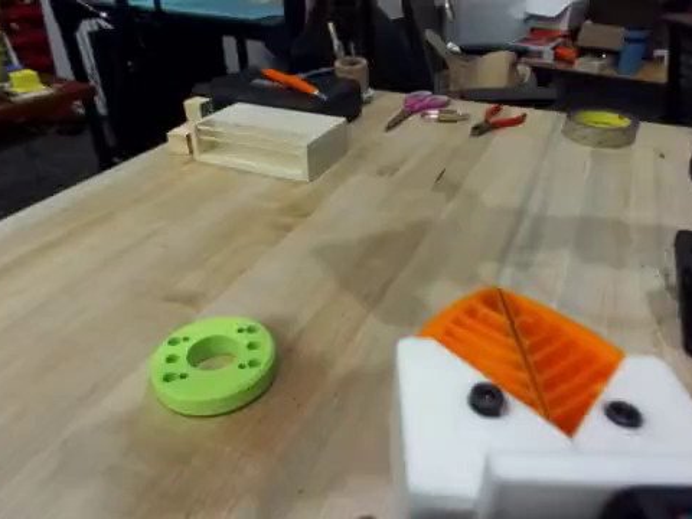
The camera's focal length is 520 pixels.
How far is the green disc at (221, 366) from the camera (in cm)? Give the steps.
Physical span ≈ 8.5 cm
Edge pixels: (152, 366), (273, 366)
Span in the image = 273 − 152 = 121 px
Distance = focal length × physical span ÷ span in the image = 520 × 8.5 ÷ 121 = 36.5 cm
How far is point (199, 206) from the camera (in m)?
0.62
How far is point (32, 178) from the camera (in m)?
2.74
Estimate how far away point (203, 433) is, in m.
0.35
